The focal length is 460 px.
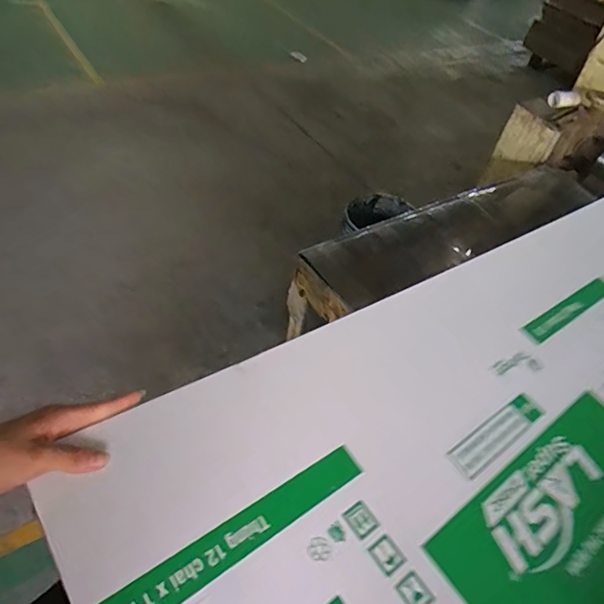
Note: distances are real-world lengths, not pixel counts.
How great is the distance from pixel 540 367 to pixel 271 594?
51.2 centimetres

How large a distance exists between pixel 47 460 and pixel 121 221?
64.50 inches

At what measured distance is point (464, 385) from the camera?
2.131ft

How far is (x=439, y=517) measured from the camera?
1.682 feet

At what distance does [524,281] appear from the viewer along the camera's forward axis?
83.3cm

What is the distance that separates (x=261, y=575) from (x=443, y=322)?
44.5cm

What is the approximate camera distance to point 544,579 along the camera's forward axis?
0.490 meters

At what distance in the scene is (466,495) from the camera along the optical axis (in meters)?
0.538

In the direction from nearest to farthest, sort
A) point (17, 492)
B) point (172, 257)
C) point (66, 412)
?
1. point (66, 412)
2. point (17, 492)
3. point (172, 257)

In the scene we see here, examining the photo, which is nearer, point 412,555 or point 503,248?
point 412,555

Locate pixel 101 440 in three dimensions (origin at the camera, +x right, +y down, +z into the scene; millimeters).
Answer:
(-197, 136, 456)

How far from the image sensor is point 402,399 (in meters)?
0.603

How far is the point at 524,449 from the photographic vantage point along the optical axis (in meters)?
0.600

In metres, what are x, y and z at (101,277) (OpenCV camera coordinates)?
(-0.791, -0.095, 1.824)

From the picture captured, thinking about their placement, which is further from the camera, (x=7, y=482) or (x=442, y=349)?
(x=442, y=349)

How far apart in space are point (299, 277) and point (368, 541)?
0.599 m

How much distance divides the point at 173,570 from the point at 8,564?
3.679ft

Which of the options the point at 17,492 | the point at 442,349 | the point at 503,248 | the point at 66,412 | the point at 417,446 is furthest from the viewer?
the point at 17,492

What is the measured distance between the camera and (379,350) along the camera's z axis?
63.7 cm

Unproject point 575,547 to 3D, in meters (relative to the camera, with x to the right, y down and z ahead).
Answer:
(0.309, 0.276, 0.522)

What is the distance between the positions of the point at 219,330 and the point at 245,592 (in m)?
1.515

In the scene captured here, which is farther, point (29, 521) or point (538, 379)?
point (29, 521)

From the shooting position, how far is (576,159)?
1.474 metres
